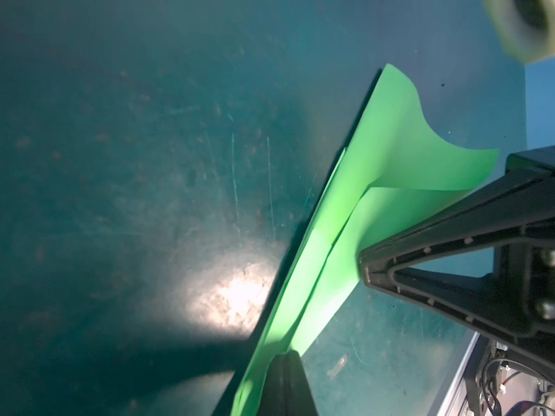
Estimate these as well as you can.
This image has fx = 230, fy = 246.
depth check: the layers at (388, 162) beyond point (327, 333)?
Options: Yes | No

Yes

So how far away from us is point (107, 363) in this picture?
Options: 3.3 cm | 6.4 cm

6.4 cm

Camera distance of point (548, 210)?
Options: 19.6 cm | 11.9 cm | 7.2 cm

7.2 cm

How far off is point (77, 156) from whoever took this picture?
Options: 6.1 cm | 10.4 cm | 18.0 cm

6.1 cm

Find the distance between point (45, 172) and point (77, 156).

0.7 cm

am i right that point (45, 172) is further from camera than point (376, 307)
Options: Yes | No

No

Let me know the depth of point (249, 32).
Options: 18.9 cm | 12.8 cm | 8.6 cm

8.6 cm

